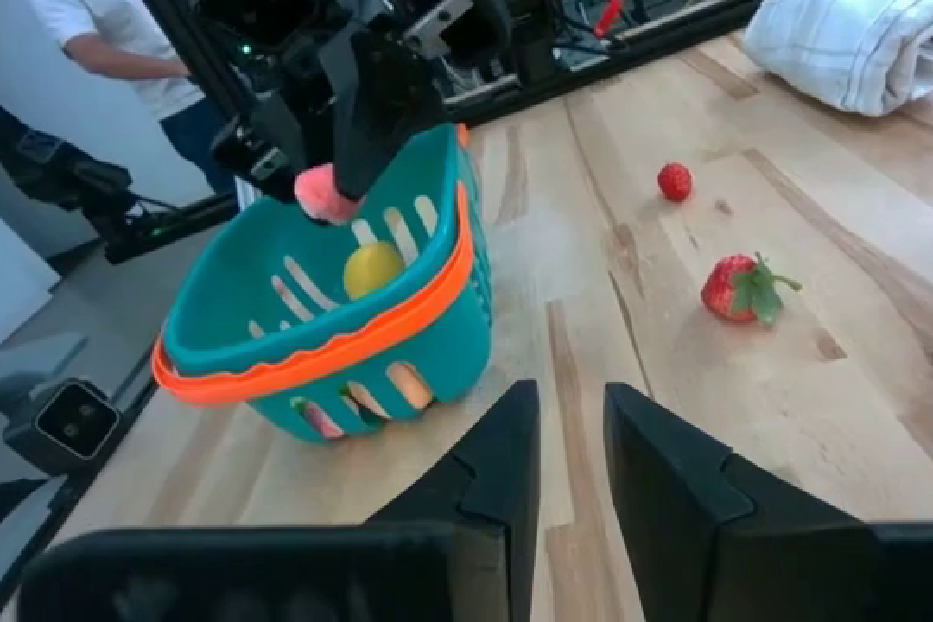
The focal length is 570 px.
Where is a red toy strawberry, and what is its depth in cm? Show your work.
Pixel: (738, 291)
Endpoints: (715, 268), (777, 313)
Apparent size = sqrt((777 - 715)**2 + (313 - 268)**2) = 77 px
Real size ~ 3.7 cm
Depth = focal length * real size / apparent size = 570 * 3.7 / 77 = 27.4 cm
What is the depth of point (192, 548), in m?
0.03
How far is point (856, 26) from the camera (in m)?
0.38
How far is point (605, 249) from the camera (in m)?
0.38
